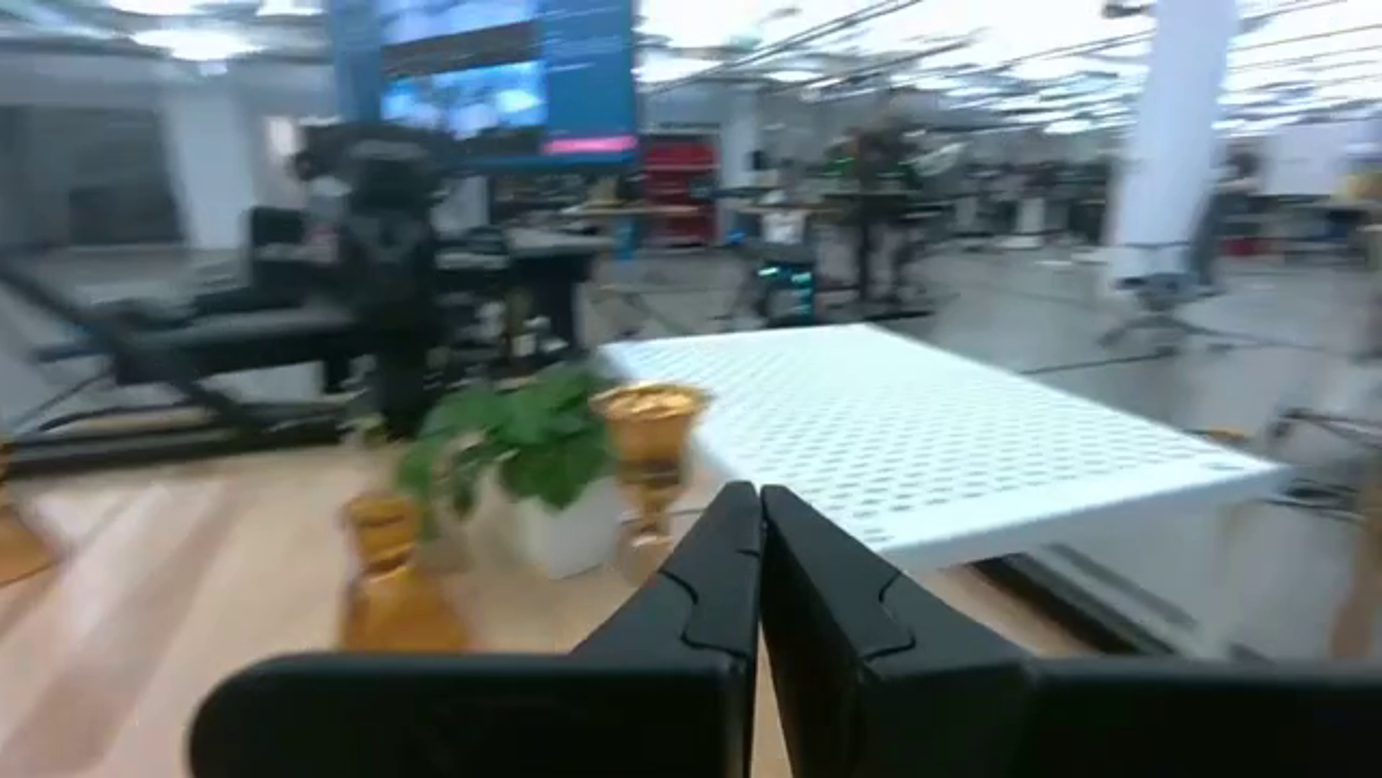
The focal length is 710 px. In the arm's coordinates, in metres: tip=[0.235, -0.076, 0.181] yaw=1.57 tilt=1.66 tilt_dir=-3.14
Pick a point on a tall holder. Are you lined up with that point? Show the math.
Tall holder: at (651, 411)
Going straight down, the gripper lands: below the image
Offset right in the image ≈ -0.022 m
Offset up in the image ≈ 0.088 m
Image right, in the arm's axes = (cos(yaw), sin(yaw)) = (cos(1.57), sin(1.57)) = (0.001, 1.000)
Image up, in the arm's axes = (-sin(yaw), cos(yaw)) = (-1.000, 0.001)
Move = offset right × image right + offset up × image up = -0.022 × (0.001, 1.000) + 0.088 × (-1.000, 0.001) = (-0.088, -0.022) m
Target = tip + move = (0.235, -0.076) + (-0.088, -0.022) = (0.147, -0.098) m
Distance to move = √((-0.088)² + (-0.022)²) = 0.091 m
Lined up (within 0.02 m)? 0.091 ≥ 0.02, so no
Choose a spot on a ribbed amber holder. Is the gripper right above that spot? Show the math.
Ribbed amber holder: at (400, 614)
Going straight down, the gripper lands: below the image
Offset right in the image ≈ -0.166 m
Offset up in the image ≈ 0.226 m
Image right, in the arm's axes = (cos(yaw), sin(yaw)) = (cos(1.57), sin(1.57)) = (0.001, 1.000)
Image up, in the arm's axes = (-sin(yaw), cos(yaw)) = (-1.000, 0.001)
Move = offset right × image right + offset up × image up = -0.166 × (0.001, 1.000) + 0.226 × (-1.000, 0.001) = (-0.226, -0.166) m
Target = tip + move = (0.235, -0.076) + (-0.226, -0.166) = (0.009, -0.242) m
Distance to move = √((-0.226)² + (-0.166)²) = 0.280 m
Lined up (within 0.02 m)? 0.280 ≥ 0.02, so no
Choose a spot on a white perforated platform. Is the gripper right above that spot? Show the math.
White perforated platform: at (962, 463)
Going straight down, the gripper lands: below the image
Offset right in the image ≈ 0.103 m
Offset up in the image ≈ 0.180 m
Image right, in the arm's axes = (cos(yaw), sin(yaw)) = (cos(1.57), sin(1.57)) = (0.001, 1.000)
Image up, in the arm's axes = (-sin(yaw), cos(yaw)) = (-1.000, 0.001)
Move = offset right × image right + offset up × image up = 0.103 × (0.001, 1.000) + 0.180 × (-1.000, 0.001) = (-0.180, 0.103) m
Target = tip + move = (0.235, -0.076) + (-0.180, 0.103) = (0.055, 0.027) m
Distance to move = √((-0.180)² + 0.103²) = 0.207 m
Lined up (within 0.02 m)? 0.207 ≥ 0.02, so no
